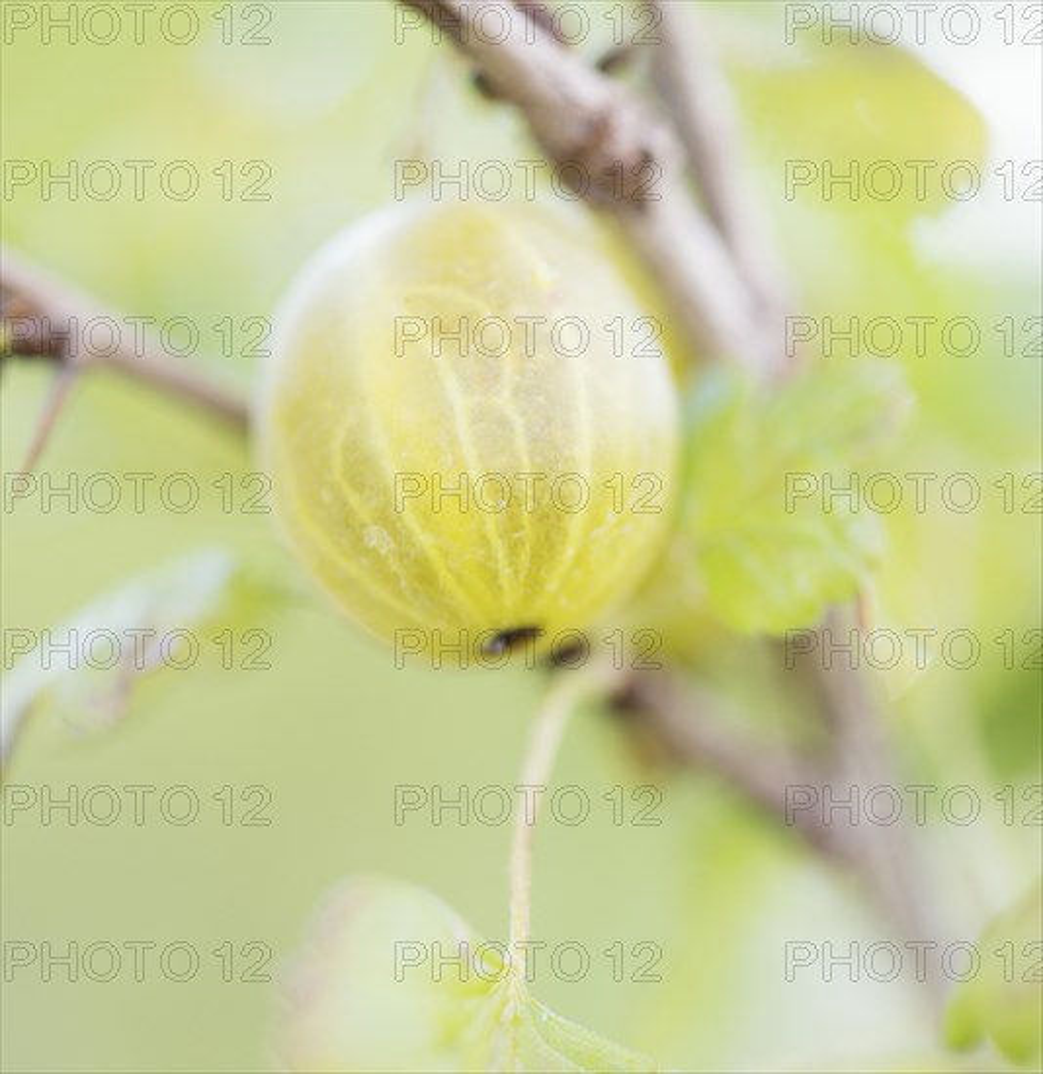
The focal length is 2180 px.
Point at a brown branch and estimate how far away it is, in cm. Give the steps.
Pixel: (725, 750)
Edge pixels: (629, 680), (838, 850)
Size in pixels = sqrt((838 - 629)^2 + (850 - 680)^2) = 269 px
Real size: about 1.5 cm
Depth = focal length * real size / size in pixels = 2180 * 1.5 / 269 = 12.2 cm
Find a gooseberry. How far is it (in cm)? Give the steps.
Pixel: (471, 422)
Edge pixels: (417, 204), (526, 637)
Size in pixels = sqrt((526 - 417)^2 + (637 - 204)^2) = 447 px
Real size: about 1.8 cm
Depth = focal length * real size / size in pixels = 2180 * 1.8 / 447 = 8.8 cm
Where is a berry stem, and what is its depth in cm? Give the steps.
Pixel: (536, 785)
Edge pixels: (516, 977), (575, 672)
Size in pixels = sqrt((575 - 516)^2 + (977 - 672)^2) = 311 px
Real size: about 1.4 cm
Depth = focal length * real size / size in pixels = 2180 * 1.4 / 311 = 9.8 cm
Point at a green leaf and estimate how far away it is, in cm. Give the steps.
Pixel: (778, 495)
Edge pixels: (717, 619), (840, 364)
Size in pixels = sqrt((840 - 717)^2 + (619 - 364)^2) = 283 px
Real size: about 1.2 cm
Depth = focal length * real size / size in pixels = 2180 * 1.2 / 283 = 9.2 cm
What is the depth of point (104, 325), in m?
0.098
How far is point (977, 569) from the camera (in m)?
0.120
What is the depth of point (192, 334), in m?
0.125
